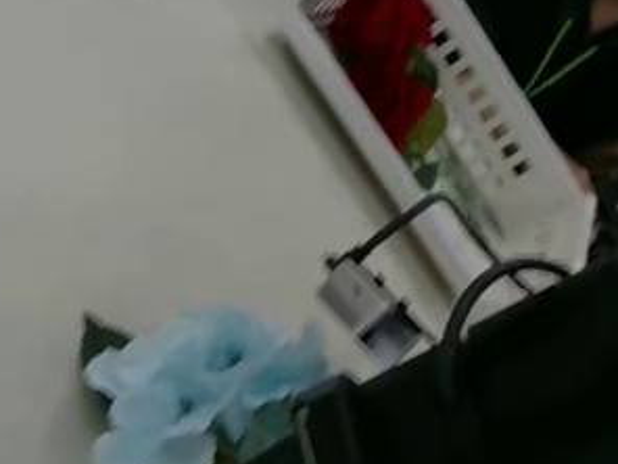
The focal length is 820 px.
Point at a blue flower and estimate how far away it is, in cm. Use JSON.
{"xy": [193, 391], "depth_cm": 36.8}
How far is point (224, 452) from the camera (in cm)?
38.3
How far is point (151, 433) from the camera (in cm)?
35.7
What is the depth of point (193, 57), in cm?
61.6
